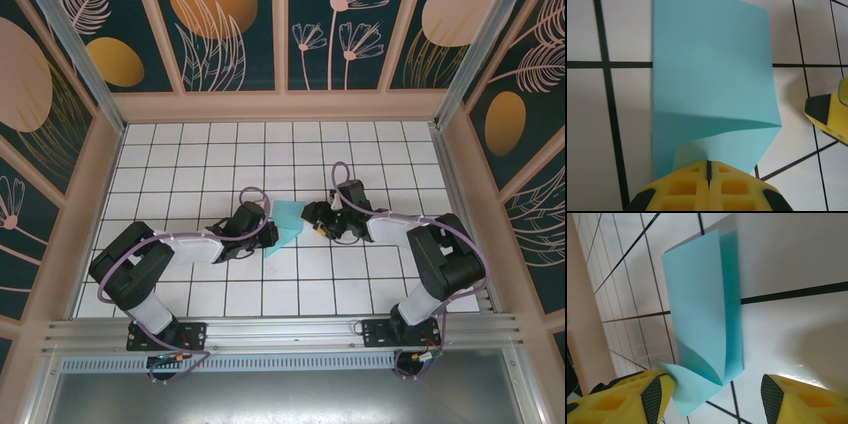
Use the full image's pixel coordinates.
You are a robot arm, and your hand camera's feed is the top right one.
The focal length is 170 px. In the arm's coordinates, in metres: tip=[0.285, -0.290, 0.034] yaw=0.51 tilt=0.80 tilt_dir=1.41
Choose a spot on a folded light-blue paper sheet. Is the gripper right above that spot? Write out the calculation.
Folded light-blue paper sheet: pixel (712, 66)
Spot straight below the gripper: (689, 162)
Error right in the image: about 0.018 m
Error up in the image: about 0.070 m
Image right, in the arm's axes = (cos(yaw), sin(yaw)) = (cos(0.51), sin(0.51)) = (0.873, 0.488)
Image up, in the arm's axes = (-sin(yaw), cos(yaw)) = (-0.488, 0.873)
Move = error right * image right + error up * image up = 0.018 * (0.873, 0.488) + 0.070 * (-0.488, 0.873) = (-0.018, 0.070) m
Target = tip + move = (0.285, -0.290) + (-0.018, 0.070) = (0.267, -0.220) m
Length of the move = sqrt((-0.018)^2 + 0.070^2) = 0.072 m
Lined up (within 0.02 m)? 0.072 >= 0.02, so no
